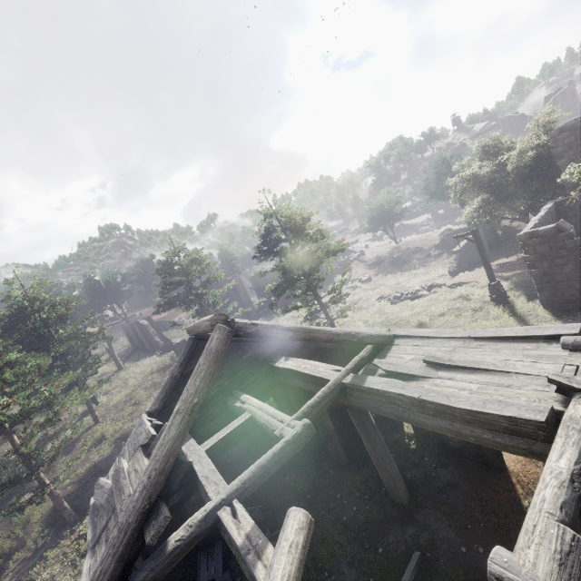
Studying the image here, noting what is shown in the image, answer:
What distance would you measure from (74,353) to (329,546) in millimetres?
24623

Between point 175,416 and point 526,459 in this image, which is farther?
point 526,459

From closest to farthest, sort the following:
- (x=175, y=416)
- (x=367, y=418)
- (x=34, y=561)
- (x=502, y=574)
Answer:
(x=502, y=574) < (x=175, y=416) < (x=367, y=418) < (x=34, y=561)

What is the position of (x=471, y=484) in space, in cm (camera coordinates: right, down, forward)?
(546, 584, 875)

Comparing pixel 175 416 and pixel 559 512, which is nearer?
pixel 559 512

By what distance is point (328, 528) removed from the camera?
29.4 ft

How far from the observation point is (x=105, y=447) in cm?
1798

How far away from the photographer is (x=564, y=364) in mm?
5172

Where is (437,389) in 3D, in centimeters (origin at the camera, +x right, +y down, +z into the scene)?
(296, 201, 586)

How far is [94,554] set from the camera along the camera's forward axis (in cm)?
593

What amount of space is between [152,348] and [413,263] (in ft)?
120

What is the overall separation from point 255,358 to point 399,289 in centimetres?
2271

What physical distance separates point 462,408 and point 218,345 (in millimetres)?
4745

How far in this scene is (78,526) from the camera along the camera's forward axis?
39.4 feet

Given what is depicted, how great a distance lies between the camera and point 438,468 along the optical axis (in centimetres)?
949

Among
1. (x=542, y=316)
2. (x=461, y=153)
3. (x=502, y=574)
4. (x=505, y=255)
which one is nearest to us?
(x=502, y=574)

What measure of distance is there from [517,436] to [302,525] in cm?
365

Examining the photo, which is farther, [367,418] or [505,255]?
[505,255]

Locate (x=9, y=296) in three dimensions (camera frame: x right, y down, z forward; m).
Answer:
(-18.69, 0.39, 19.33)

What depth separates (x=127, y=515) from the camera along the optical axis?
4.96 metres

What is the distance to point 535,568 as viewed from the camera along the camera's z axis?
2.87m

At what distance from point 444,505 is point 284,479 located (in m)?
5.55

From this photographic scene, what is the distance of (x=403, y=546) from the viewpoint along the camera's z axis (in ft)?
26.3
